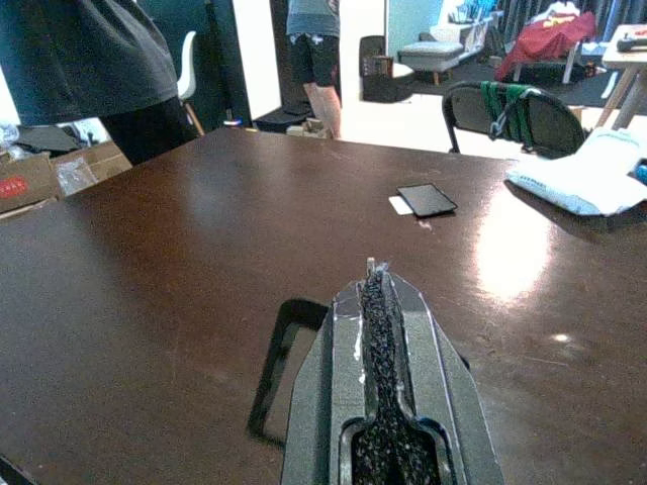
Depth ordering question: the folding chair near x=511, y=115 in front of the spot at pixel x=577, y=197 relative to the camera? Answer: no
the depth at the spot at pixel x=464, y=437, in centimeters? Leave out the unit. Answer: 6.5
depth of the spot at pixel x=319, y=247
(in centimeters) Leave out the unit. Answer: 49.7
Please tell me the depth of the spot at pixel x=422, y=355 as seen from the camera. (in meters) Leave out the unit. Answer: 0.079
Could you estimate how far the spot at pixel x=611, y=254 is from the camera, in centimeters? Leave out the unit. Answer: 44.5
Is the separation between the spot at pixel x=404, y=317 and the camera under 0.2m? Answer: yes
